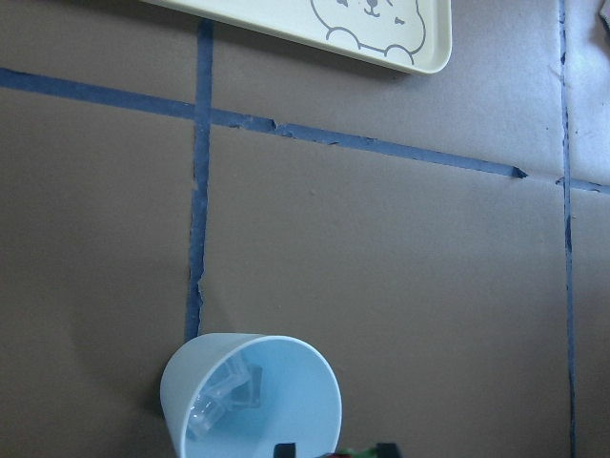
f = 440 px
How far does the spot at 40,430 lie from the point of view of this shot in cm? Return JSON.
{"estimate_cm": 21.7}

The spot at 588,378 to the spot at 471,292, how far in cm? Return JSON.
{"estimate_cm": 20.5}

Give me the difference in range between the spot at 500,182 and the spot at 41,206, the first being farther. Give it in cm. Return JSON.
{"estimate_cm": 18.8}

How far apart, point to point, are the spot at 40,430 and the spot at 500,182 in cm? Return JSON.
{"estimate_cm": 39.5}

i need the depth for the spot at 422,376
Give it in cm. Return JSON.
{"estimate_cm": 34.8}

